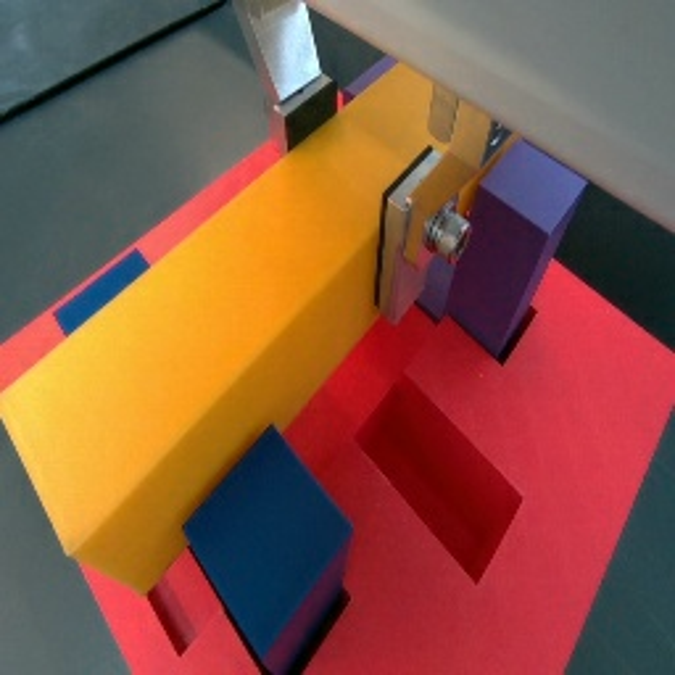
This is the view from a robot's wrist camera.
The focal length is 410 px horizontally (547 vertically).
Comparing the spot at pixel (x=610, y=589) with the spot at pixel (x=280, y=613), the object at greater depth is the spot at pixel (x=610, y=589).
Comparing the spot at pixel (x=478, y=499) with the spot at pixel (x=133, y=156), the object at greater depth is the spot at pixel (x=133, y=156).
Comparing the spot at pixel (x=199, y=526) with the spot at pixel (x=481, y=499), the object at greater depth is the spot at pixel (x=481, y=499).
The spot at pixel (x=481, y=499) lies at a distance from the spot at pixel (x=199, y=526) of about 5.2 in.
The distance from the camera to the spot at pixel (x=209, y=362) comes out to 3.7 in.
